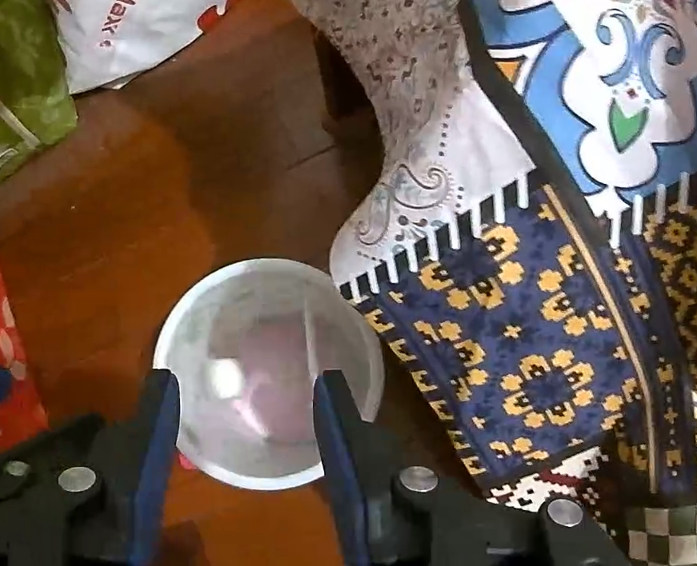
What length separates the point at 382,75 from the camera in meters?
0.25

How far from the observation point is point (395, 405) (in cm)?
54.9

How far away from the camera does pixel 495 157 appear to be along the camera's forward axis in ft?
0.51

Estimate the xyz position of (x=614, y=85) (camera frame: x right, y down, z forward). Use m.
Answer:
(0.088, -0.060, 0.132)

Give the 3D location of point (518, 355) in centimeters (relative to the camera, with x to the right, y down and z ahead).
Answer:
(7.2, 3.0, 19.6)

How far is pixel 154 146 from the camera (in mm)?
639

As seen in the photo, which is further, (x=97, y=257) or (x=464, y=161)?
(x=97, y=257)

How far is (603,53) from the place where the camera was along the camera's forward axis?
127mm

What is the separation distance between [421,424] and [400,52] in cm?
42.3

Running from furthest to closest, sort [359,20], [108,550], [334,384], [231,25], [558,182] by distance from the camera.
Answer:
[231,25] → [359,20] → [558,182] → [334,384] → [108,550]

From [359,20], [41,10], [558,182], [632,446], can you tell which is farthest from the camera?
[41,10]

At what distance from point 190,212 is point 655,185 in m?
0.57

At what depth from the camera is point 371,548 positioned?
6.9cm

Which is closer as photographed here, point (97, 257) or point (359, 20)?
point (359, 20)

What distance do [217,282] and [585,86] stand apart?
0.32 meters

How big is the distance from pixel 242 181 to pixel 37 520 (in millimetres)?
599

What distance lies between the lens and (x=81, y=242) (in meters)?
0.62

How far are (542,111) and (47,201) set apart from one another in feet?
2.32

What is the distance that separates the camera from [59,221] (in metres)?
0.62

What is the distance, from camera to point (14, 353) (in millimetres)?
552

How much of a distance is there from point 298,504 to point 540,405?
0.41 metres

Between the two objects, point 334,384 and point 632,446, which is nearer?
point 334,384

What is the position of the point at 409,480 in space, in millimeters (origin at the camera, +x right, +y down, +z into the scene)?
(12, 34, 80)
